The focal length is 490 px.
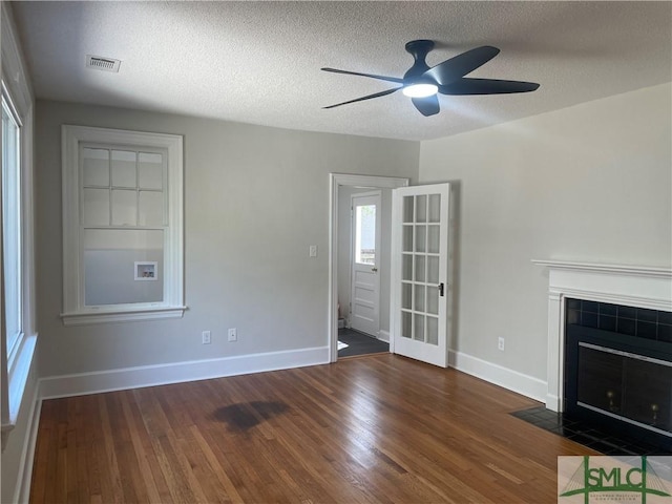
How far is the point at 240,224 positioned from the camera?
4730 millimetres

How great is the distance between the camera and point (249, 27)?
8.11 ft

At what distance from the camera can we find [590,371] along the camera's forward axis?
371 centimetres

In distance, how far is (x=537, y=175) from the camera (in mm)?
4219

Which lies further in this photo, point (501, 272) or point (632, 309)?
point (501, 272)

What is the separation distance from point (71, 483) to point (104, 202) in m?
2.37

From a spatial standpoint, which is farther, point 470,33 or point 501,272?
point 501,272

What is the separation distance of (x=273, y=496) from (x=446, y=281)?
2972mm

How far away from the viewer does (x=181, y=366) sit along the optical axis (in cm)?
453

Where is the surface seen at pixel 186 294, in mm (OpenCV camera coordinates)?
(-1392, 396, 4516)

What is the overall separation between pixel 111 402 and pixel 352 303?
3.83 m

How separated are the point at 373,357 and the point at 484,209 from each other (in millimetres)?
2060

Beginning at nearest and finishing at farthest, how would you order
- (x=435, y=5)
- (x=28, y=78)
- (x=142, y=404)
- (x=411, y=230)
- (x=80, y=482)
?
(x=435, y=5)
(x=80, y=482)
(x=28, y=78)
(x=142, y=404)
(x=411, y=230)

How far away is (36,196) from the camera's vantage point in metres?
3.87

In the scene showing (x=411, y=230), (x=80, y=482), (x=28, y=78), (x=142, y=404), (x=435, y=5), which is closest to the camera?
(x=435, y=5)

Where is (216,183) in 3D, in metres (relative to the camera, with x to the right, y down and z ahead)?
(-1.13, -0.65, 4.60)

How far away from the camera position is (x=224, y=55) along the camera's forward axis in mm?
2850

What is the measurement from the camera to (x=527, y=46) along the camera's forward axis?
2662 mm

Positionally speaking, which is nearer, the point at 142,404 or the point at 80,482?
the point at 80,482

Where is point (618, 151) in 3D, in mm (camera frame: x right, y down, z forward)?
(2086, -739, 3578)

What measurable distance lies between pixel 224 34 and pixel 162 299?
2750 mm

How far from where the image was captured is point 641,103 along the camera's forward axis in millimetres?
3436

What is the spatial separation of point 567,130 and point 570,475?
259cm
